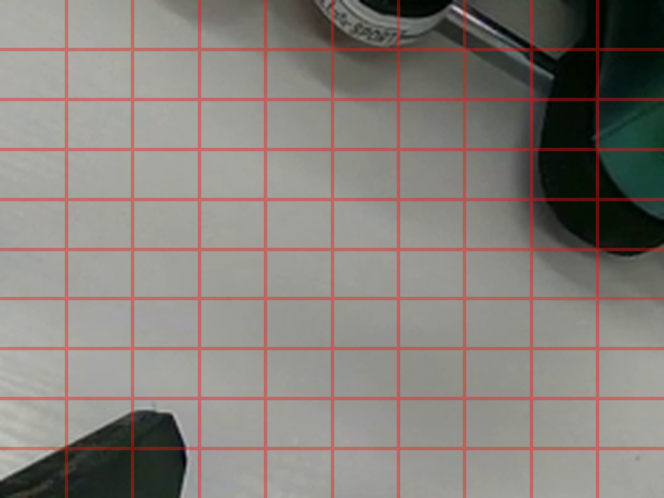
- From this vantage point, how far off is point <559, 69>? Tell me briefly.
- I'd estimate 42.9cm.
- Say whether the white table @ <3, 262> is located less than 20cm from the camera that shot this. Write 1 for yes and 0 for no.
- 0
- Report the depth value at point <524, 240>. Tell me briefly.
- Its depth is about 44.7cm.
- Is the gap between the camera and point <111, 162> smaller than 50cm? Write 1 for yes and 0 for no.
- 1
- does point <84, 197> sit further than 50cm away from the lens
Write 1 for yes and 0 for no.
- 0
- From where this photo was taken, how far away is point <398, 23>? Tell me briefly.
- 38.8cm.
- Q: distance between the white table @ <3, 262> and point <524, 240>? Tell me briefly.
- That's roughly 21.8cm.
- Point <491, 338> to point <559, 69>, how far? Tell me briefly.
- ~12.2cm
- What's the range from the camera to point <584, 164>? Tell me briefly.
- Its depth is about 39.3cm.
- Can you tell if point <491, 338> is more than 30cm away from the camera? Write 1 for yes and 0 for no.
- 1
